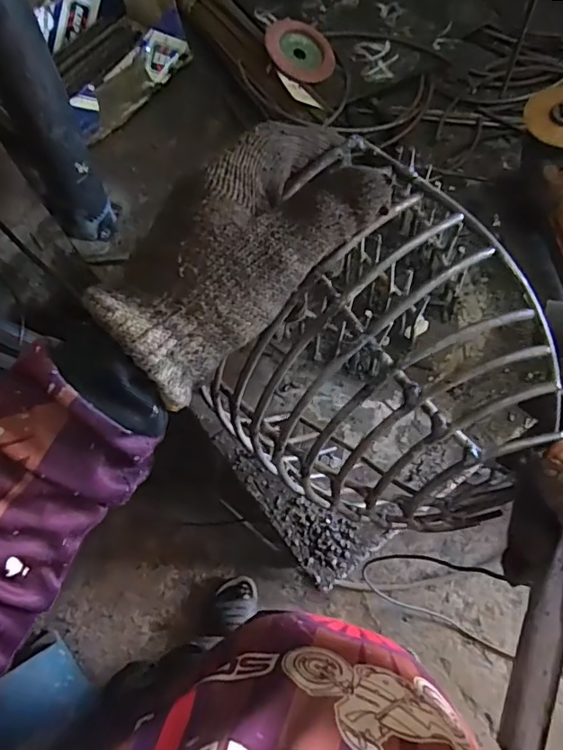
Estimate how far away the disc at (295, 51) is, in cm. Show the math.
Endpoints: (266, 51), (333, 51)
Real span ≈ 7.8 cm
Span in the image = 333 − 266 = 67 px
Focal length ≈ 520 px
Distance = focal length × real span ÷ span in the image = 520 × 7.8 ÷ 67 = 60.5 cm
